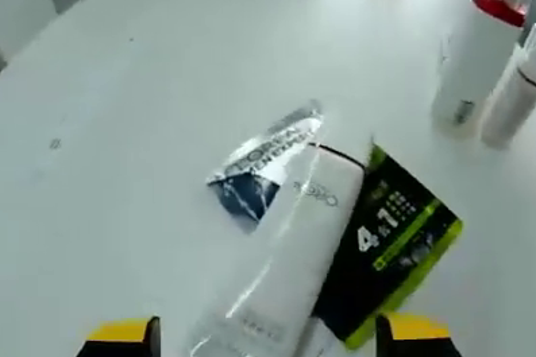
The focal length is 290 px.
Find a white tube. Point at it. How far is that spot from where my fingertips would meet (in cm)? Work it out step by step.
Where the fingertips would meet: pixel (252, 306), depth ≈ 12.4 cm
White tube: pixel (242, 349), depth ≈ 13.3 cm
Ahead = object depth - fingertip depth = 13.3 - 12.4 = 0.9 cm
Right of the fingertips ≈ -0.6 cm
Down from the fingertips ≈ 2.9 cm
Distance = √(ahead² + right² + down²) = √(0.9² + (-0.6)² + 2.9²) = 3.1 cm
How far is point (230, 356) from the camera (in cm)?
13.3
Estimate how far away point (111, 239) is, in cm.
19.8
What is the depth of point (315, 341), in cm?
14.8
